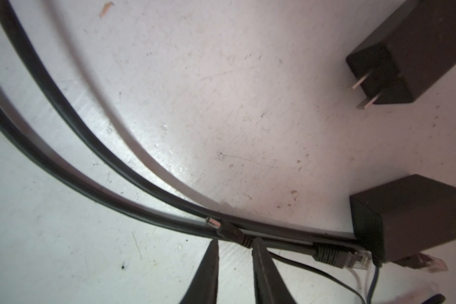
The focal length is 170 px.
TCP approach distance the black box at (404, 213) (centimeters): 1.0
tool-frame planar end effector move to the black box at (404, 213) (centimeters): right: 10.0, up: 1.4
